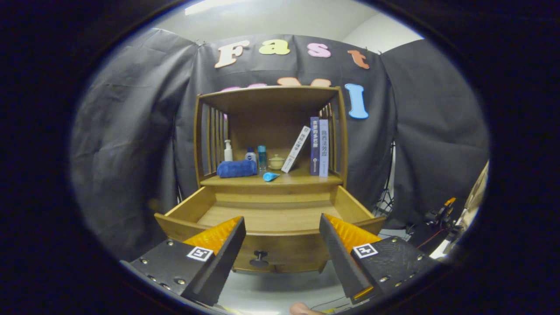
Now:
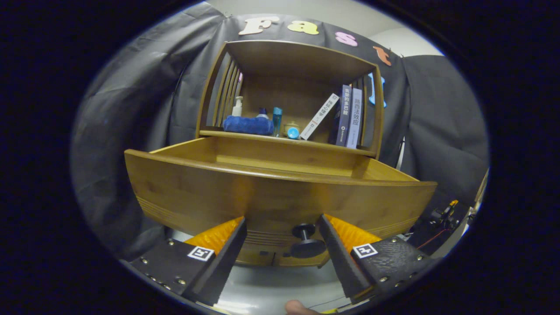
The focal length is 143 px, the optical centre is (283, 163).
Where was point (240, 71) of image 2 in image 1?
[223, 113]
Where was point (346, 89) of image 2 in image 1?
[314, 121]
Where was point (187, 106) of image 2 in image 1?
[186, 149]
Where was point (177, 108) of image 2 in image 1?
[178, 151]
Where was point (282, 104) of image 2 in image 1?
[265, 137]
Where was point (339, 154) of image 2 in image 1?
[312, 186]
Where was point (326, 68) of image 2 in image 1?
[294, 101]
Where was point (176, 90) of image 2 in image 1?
[173, 135]
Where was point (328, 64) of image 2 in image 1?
[294, 97]
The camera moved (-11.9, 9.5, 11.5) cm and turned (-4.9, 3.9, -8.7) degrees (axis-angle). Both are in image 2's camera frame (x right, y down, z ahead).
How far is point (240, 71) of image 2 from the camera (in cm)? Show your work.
In image 1: (223, 113)
Lens distortion: too large to triangulate
Depth by eye ≈ 54.1 cm
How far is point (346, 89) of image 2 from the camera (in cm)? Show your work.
In image 1: (314, 121)
Lens distortion: too large to triangulate
Depth by eye ≈ 43.4 cm
